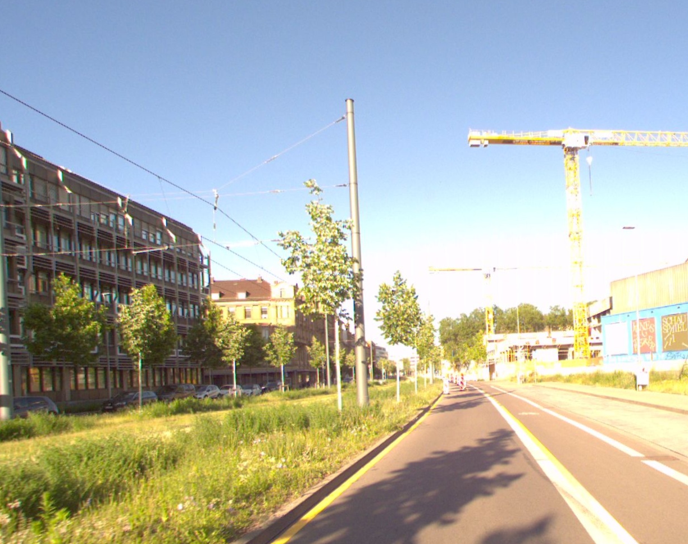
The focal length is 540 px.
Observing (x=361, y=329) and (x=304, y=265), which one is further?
(x=361, y=329)

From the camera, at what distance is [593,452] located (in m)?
9.07

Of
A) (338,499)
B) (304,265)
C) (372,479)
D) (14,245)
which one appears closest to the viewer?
(338,499)

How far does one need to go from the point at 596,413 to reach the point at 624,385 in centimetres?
1373

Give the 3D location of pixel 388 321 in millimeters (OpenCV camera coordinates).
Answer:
(2130, 2212, 25245)

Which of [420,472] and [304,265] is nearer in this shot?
[420,472]

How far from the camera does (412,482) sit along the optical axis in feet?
23.9

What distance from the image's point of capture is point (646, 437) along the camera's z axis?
1055 centimetres

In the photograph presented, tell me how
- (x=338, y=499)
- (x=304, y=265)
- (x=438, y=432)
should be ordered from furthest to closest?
(x=304, y=265) > (x=438, y=432) > (x=338, y=499)

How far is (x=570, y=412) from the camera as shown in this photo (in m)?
18.3

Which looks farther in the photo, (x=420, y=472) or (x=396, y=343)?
(x=396, y=343)

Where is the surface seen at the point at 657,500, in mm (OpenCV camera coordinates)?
(3609, 2564, 5408)

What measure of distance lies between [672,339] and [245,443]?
205ft

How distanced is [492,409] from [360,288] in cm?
920

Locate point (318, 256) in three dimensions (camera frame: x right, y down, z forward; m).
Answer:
(-0.50, -0.33, 14.03)

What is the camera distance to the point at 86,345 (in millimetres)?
39833

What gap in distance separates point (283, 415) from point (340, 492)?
21.0 feet

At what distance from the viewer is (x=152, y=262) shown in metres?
69.9

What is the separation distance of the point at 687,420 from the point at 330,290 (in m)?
10.1

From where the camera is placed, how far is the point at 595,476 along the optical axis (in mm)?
6900

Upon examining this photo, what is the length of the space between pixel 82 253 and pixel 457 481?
5832cm

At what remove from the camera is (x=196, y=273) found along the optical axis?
247 feet

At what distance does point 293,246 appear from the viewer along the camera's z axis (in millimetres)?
14149
